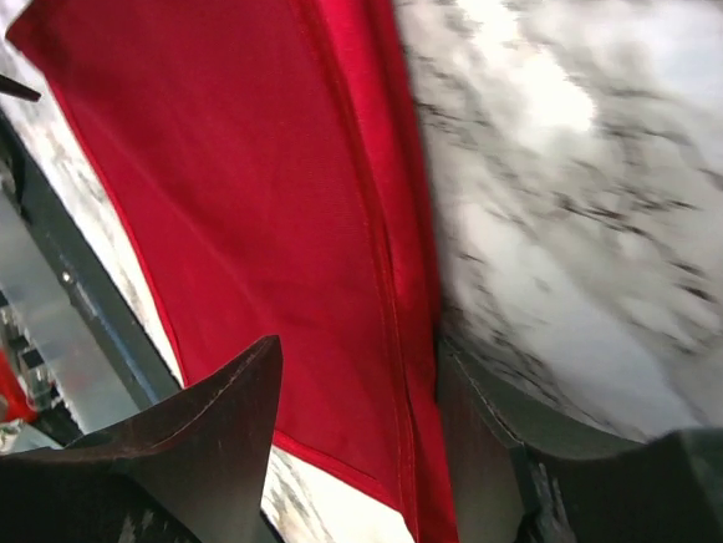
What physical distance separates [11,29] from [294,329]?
22.1 centimetres

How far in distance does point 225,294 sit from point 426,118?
15.0 centimetres

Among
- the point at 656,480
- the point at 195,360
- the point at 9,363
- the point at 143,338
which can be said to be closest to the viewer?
the point at 656,480

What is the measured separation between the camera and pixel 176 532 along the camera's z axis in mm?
72

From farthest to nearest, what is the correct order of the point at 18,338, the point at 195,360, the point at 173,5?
the point at 18,338 → the point at 195,360 → the point at 173,5

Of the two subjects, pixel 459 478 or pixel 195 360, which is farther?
pixel 195 360

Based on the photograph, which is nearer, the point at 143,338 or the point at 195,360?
the point at 195,360

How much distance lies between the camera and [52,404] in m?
0.936

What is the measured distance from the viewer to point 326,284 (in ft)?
0.577

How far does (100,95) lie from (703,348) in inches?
10.39

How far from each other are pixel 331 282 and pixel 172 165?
0.337ft

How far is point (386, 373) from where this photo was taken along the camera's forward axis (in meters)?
0.172

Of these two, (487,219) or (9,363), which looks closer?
(487,219)

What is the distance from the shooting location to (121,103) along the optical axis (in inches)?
9.08

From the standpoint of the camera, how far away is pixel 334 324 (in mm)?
184

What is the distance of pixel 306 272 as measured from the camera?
0.594 ft

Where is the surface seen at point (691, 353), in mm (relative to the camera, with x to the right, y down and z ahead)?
(70, 17, 100)

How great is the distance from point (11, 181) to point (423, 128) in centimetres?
45.0

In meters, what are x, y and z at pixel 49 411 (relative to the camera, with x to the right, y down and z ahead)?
(-0.604, 0.271, 0.948)

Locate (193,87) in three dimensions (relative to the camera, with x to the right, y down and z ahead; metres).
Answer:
(-0.063, -0.069, 0.185)

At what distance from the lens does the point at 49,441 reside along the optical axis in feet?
3.080

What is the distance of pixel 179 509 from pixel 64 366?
0.721 m

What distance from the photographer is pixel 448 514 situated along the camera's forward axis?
0.579 ft
